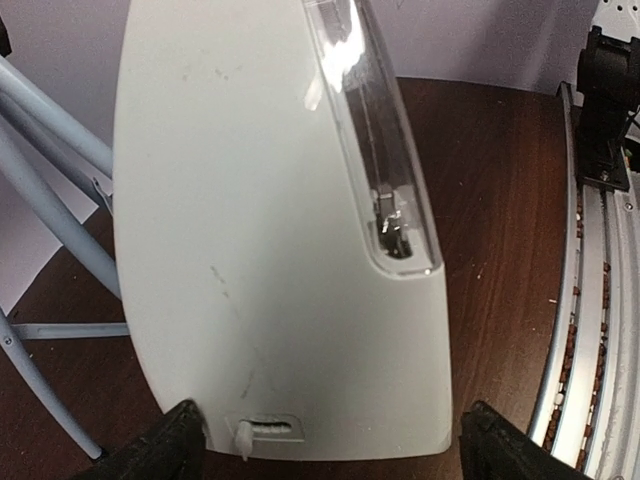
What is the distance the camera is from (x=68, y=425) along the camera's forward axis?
17.7 centimetres

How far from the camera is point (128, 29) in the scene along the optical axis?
64mm

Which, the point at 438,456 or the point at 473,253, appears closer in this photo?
the point at 438,456

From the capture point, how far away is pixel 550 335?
217 mm

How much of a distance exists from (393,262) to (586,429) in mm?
224

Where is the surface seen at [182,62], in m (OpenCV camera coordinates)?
(-0.034, -0.044, 0.065)

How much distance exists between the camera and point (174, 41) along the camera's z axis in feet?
0.209

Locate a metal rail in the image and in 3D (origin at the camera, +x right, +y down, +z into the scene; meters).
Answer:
[590,301], at (0.220, 0.043, 0.222)

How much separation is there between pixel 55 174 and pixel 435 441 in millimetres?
675

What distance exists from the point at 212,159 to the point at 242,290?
32 mm

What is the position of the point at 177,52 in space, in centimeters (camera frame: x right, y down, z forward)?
(-3.6, -4.7, 6.5)

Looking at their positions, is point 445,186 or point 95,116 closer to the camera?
point 445,186

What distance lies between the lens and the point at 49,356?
1.043ft

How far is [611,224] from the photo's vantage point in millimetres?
260

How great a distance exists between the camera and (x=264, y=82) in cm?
6.5

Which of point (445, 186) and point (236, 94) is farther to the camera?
point (445, 186)

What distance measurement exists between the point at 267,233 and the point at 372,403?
0.053 m

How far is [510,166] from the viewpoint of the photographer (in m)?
0.351
